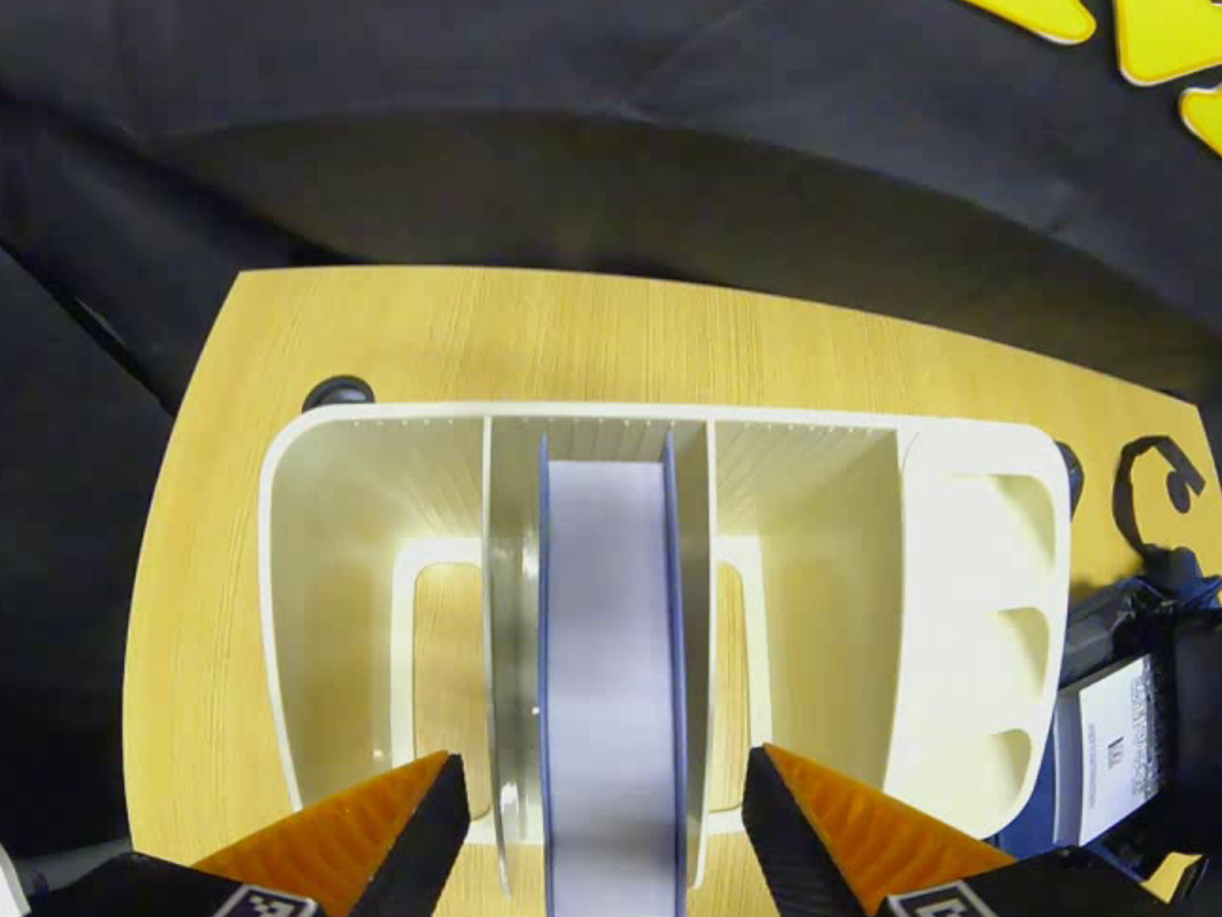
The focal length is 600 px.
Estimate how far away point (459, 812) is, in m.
0.134
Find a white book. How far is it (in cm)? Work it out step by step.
Pixel: (608, 514)
Edge pixels: (541, 723), (683, 722)
Size in pixels = √((683 − 541)² + (723 − 722)²) = 142 px
Actual size ≈ 3.2 cm
Distance = focal length × actual size / size in pixels = 600 × 3.2 / 142 = 13.5 cm
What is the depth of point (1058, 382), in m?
0.485
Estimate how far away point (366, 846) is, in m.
0.092
